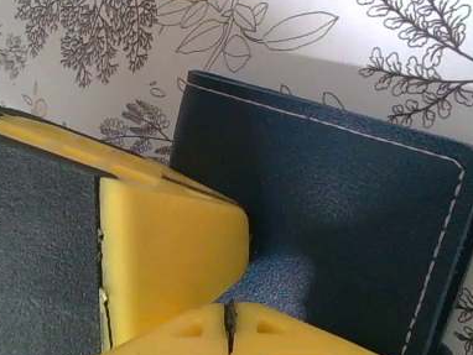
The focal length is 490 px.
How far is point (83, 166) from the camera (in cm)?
8.2
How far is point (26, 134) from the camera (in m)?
0.095
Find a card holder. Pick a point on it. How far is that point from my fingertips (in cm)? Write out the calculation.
Where the fingertips would meet: pixel (228, 328), depth ≈ 9.3 cm
Card holder: pixel (365, 207), depth ≈ 9.7 cm
Ahead = object depth - fingertip depth = 9.7 - 9.3 = 0.4 cm
Right of the fingertips ≈ 2.7 cm
Down from the fingertips ≈ -2.3 cm
Straight-line distance = √(ahead² + right² + down²) = √(0.4² + 2.7² + (-2.3)²) = 3.6 cm
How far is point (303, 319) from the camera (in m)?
0.104
